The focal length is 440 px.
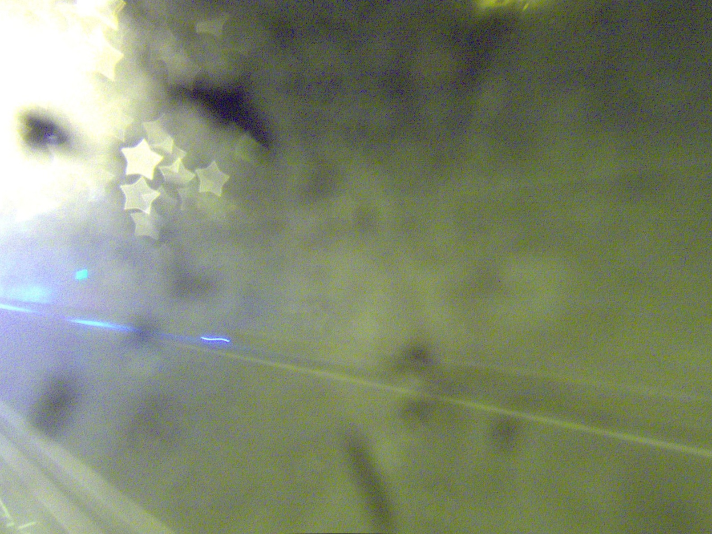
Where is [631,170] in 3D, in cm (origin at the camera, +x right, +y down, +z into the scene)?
(334, -114, 549)

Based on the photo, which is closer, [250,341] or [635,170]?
[635,170]

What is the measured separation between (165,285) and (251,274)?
411 centimetres

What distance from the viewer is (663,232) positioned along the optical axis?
5.31 meters

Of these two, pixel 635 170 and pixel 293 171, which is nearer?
pixel 635 170

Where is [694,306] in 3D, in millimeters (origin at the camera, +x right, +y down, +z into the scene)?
(3781, 431, 5083)

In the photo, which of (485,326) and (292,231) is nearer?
(485,326)

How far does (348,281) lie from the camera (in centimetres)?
835

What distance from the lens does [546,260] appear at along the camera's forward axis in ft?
20.3

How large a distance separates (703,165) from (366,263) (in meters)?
4.89

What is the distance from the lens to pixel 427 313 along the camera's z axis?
7207 mm

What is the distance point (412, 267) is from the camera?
7.48m

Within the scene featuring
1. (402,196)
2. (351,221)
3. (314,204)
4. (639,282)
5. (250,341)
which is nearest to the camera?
(639,282)

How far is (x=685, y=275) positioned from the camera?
5153mm

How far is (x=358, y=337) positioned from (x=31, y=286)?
69.2 ft

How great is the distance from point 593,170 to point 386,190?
3.23 meters

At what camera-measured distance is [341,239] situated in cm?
857

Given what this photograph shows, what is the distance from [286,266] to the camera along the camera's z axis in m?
9.54

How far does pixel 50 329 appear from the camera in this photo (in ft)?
37.9

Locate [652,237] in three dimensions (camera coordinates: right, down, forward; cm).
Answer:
(352, -34, 539)

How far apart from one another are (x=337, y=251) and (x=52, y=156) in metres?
10.2

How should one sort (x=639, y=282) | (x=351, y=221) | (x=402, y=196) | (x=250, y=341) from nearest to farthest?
(x=639, y=282) < (x=402, y=196) < (x=351, y=221) < (x=250, y=341)

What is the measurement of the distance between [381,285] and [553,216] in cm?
302
